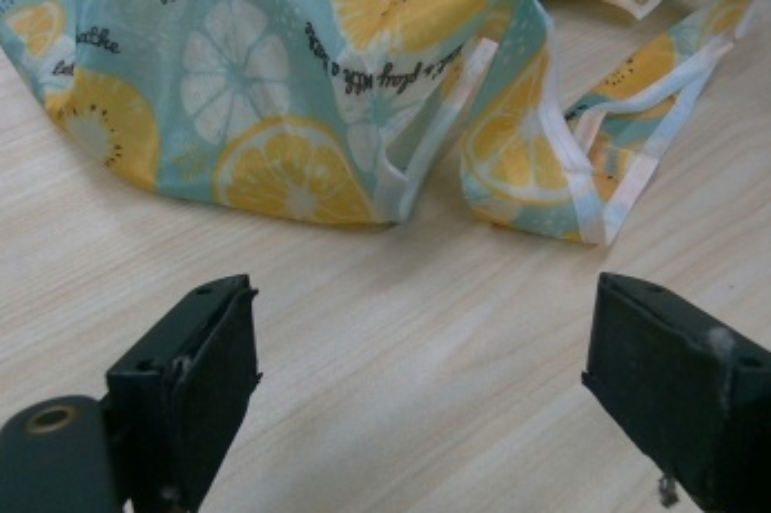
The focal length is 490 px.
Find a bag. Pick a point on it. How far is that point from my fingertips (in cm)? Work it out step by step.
Where the fingertips would meet: at (426, 300), depth: about 11.4 cm
Bag: at (268, 105), depth: about 13.8 cm
Ahead = object depth - fingertip depth = 13.8 - 11.4 = 2.4 cm
Right of the fingertips: about -4.3 cm
Down from the fingertips: about -5.4 cm
Straight-line distance = sqrt(ahead^2 + right^2 + down^2) = sqrt(2.4^2 + (-4.3)^2 + (-5.4)^2) = 7.3 cm
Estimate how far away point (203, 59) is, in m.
0.139
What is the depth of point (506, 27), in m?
0.121
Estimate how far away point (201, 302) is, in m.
0.085
